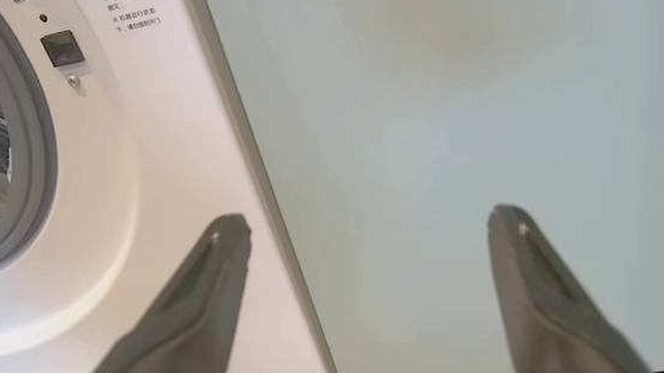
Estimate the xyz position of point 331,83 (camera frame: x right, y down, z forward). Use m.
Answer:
(0.000, -0.067, 0.379)

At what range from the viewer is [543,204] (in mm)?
428

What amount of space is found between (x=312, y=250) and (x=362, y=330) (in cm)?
9.9

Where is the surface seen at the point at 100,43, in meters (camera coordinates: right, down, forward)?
(-0.146, -0.090, 0.371)

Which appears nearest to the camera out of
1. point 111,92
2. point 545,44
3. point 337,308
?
point 545,44

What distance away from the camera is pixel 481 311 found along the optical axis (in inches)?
19.34

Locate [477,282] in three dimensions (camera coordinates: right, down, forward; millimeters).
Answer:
(121, 80, 473)

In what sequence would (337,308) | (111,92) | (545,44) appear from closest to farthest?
(545,44) → (111,92) → (337,308)

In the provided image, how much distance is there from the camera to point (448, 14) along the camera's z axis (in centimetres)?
35.0

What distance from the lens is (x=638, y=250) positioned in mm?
449

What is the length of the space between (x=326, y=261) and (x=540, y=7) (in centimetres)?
24.8

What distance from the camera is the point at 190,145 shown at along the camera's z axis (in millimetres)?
410

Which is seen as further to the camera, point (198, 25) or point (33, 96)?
point (33, 96)

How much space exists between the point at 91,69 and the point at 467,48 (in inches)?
10.00

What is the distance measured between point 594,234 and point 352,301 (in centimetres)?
20.2

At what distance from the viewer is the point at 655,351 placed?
51.4 cm

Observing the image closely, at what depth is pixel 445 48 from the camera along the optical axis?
0.36m

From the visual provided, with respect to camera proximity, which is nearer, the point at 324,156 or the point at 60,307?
the point at 324,156

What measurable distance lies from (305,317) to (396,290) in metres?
0.08

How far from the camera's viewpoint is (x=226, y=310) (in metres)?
0.09

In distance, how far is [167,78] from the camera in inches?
15.07

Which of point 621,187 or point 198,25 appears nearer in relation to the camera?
point 198,25
